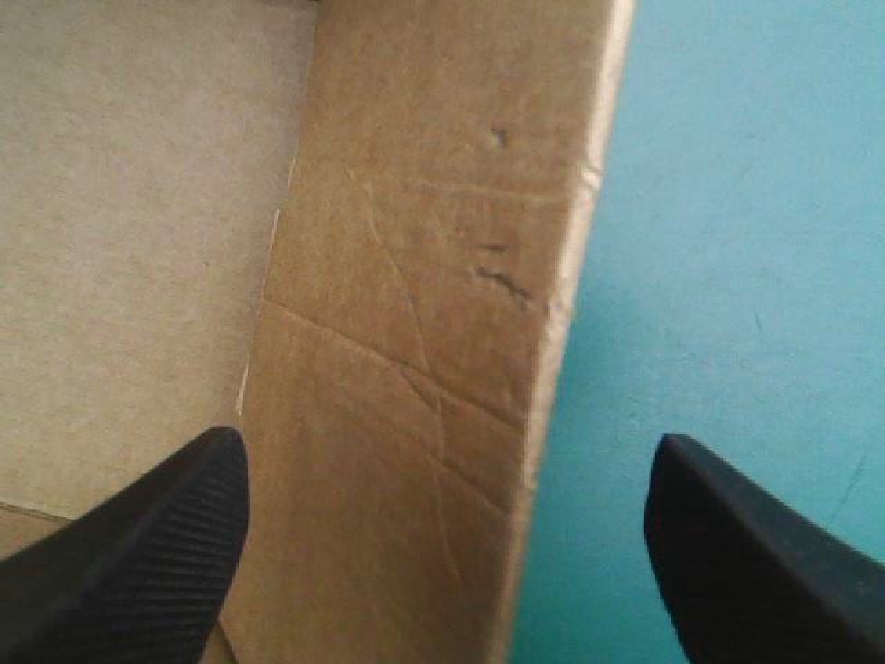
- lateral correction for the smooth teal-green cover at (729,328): right
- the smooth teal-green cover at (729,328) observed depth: 20.2 cm
